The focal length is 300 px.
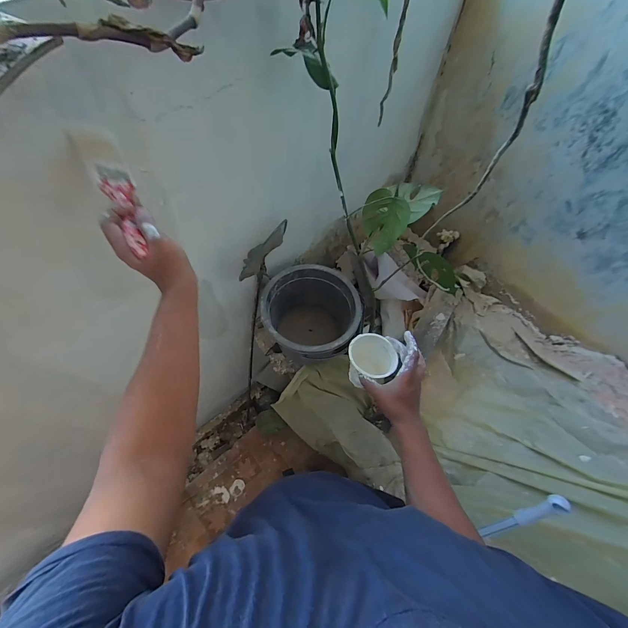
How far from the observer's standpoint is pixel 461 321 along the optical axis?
1175 mm

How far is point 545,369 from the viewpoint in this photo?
38.67 inches

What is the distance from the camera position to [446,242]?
3.520ft

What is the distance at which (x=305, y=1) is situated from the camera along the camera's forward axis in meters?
0.423

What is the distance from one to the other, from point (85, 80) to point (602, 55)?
0.937 m

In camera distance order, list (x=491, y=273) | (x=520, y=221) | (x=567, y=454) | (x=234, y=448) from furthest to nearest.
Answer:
(x=234, y=448)
(x=491, y=273)
(x=520, y=221)
(x=567, y=454)

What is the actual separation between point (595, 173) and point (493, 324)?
1.808ft

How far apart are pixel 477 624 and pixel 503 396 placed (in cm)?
98.7

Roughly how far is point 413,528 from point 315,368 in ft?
2.640

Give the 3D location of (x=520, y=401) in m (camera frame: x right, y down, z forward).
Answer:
(0.653, 0.277, 0.943)

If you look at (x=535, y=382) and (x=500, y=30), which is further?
(x=535, y=382)

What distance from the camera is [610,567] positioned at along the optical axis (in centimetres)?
59.2

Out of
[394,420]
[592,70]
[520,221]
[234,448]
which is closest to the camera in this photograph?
[394,420]

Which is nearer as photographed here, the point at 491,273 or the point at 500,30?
the point at 500,30

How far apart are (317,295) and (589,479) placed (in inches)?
34.12

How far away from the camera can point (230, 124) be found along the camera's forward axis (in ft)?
1.844

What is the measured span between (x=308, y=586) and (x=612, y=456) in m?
1.000

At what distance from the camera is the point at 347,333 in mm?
861

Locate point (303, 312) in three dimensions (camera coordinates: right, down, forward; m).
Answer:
(-0.039, -0.005, 1.077)

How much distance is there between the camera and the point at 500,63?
0.750 metres

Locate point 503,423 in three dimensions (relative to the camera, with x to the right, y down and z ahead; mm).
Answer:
(620, 359, 976)

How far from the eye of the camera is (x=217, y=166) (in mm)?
605
